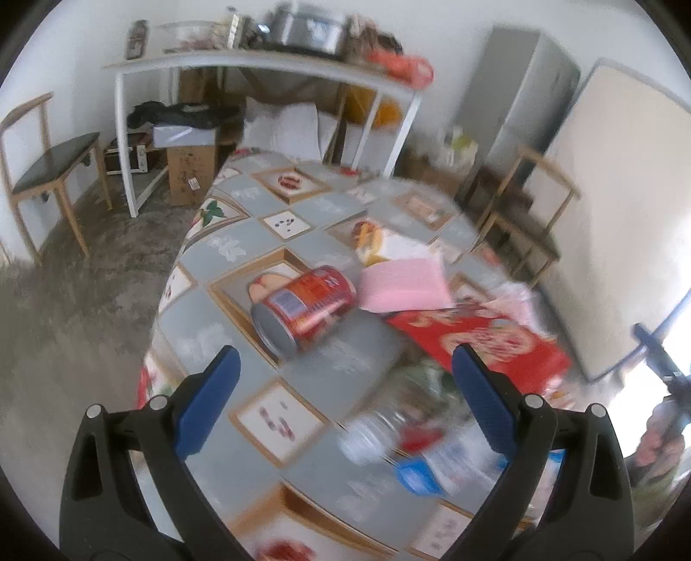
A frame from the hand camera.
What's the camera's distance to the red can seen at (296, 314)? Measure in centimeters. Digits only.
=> 22.4
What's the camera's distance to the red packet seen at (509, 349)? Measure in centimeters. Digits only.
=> 21.8
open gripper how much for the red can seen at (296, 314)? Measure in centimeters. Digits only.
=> 5.8
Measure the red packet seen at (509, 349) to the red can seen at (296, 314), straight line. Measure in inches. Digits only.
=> 8.2
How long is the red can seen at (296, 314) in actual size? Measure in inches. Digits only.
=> 4.2
